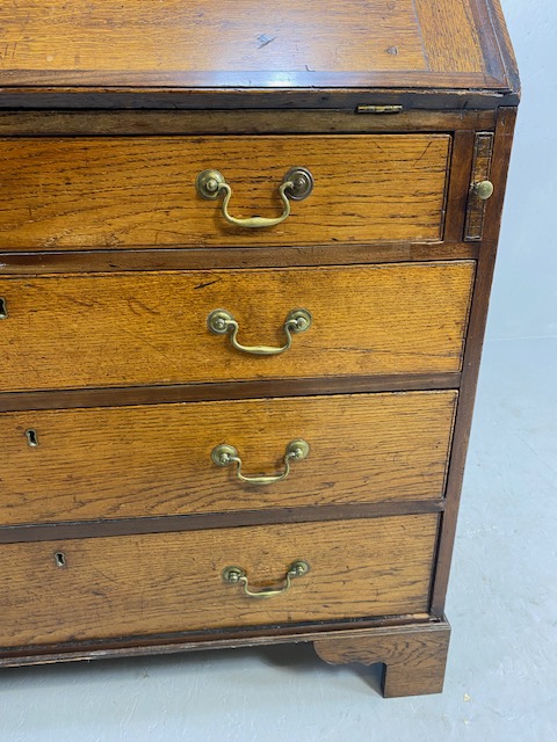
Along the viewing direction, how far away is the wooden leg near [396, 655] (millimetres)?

1589 millimetres.

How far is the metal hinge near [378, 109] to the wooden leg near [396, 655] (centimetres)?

77.1 centimetres.

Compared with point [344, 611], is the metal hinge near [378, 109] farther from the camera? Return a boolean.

False

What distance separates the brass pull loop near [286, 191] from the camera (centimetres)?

128.3 centimetres.

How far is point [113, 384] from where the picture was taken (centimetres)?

136.9 centimetres.

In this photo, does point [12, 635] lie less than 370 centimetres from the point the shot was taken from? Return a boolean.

True

